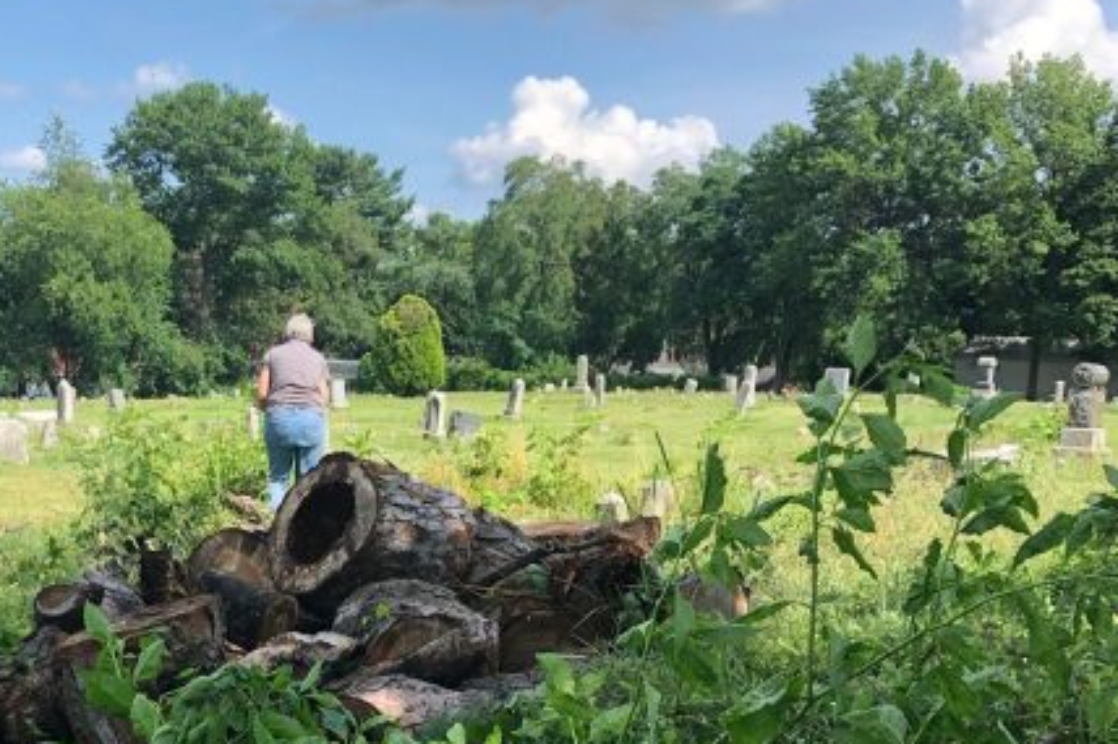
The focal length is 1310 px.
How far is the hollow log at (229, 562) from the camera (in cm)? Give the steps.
Edge pixels: (187, 559), (270, 558)
Real size ≈ 37.8 cm
Size in pixels = √((270 - 187)² + (559 - 558)²) = 83 px
Distance = focal length × real size / size in pixels = 1310 × 37.8 / 83 = 596.6 cm
